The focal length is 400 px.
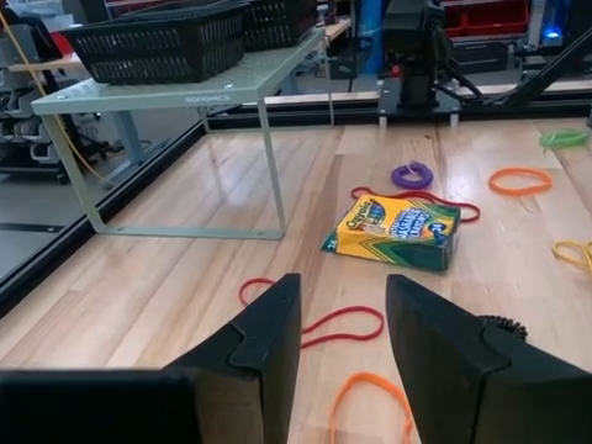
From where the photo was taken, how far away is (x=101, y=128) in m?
3.162

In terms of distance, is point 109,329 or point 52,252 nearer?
point 109,329

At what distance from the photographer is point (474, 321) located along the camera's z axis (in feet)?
0.244

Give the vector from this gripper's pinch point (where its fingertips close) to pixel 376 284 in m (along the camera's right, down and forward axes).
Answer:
(0.054, 0.032, 0.224)

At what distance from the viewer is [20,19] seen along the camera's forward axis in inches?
81.04

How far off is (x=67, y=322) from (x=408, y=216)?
31.6cm

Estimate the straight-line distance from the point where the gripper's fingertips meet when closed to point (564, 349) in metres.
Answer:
0.228

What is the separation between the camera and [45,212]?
7.716ft

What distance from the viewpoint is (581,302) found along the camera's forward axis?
0.936 ft

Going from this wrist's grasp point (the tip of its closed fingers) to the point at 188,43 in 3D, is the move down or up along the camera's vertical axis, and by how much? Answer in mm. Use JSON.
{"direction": "up", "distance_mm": 173}

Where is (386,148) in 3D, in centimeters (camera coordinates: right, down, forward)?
(12.8, -10.3, 55.9)

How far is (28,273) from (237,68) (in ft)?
0.931

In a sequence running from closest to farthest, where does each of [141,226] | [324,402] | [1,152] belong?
[324,402] < [141,226] < [1,152]

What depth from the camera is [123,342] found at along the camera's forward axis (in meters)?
0.317

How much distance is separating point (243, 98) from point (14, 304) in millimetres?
284

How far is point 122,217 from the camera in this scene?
492 millimetres

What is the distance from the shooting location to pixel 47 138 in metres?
2.478

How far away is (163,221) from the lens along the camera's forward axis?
47.3cm

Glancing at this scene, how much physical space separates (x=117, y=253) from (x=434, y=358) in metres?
0.413

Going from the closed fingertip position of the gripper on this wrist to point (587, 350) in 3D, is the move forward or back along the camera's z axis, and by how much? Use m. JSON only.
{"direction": "forward", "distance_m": 0.143}

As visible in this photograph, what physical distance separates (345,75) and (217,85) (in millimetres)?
2450

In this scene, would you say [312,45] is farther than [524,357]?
Yes

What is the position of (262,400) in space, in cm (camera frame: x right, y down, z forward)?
(-0.5, 2.8, 6.2)

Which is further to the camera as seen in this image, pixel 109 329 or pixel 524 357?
pixel 109 329

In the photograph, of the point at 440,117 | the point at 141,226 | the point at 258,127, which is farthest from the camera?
the point at 258,127

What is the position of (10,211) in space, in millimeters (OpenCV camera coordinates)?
(-1698, -62, 2415)

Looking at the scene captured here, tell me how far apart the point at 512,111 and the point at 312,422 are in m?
0.550
